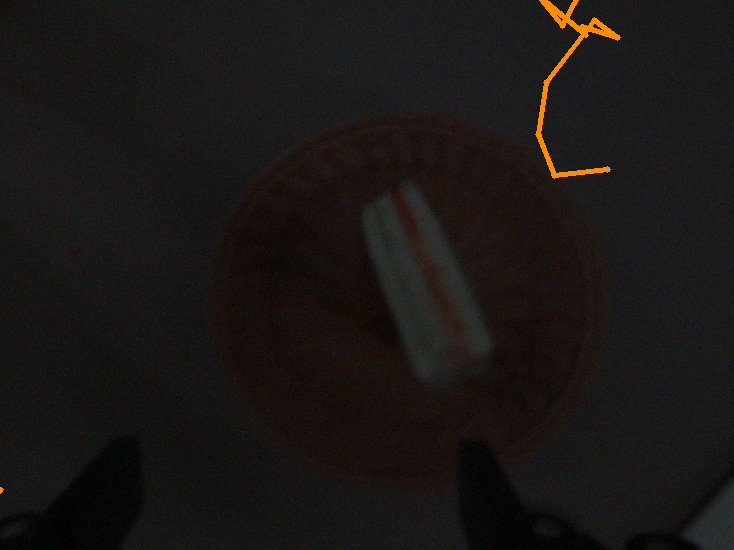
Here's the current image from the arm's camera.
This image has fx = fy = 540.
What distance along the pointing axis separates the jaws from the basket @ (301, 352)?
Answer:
Roughly 28.8cm ahead of the tips.
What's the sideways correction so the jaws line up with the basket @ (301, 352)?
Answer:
Should be 2.3cm to the left.
